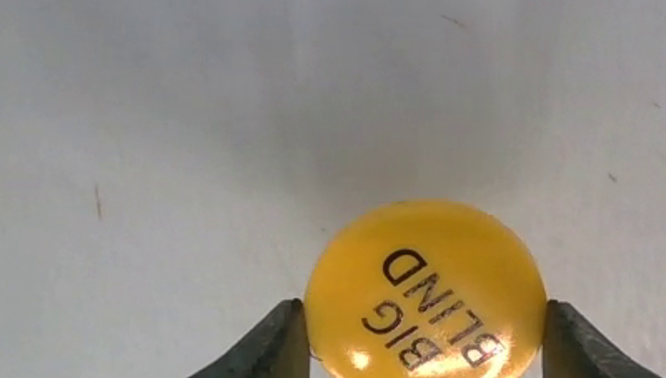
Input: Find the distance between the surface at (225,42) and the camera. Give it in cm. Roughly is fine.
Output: approx. 16 centimeters
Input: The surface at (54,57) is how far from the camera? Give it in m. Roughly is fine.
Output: approx. 0.16 meters
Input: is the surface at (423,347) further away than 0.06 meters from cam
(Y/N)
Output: Y
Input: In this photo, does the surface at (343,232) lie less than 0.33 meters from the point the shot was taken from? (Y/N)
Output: Y
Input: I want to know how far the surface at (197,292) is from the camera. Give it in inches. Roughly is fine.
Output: approx. 7 inches
